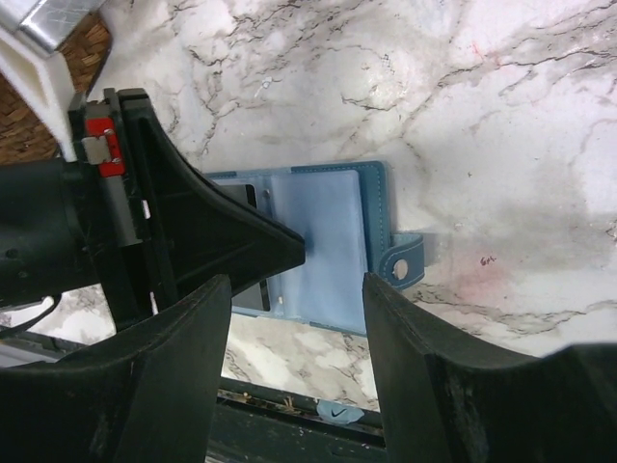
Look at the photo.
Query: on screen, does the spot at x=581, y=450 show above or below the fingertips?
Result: Below
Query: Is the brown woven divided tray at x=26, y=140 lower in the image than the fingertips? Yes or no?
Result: No
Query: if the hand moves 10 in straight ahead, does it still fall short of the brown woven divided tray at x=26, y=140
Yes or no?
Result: No
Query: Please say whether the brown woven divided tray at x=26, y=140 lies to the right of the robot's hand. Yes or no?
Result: No
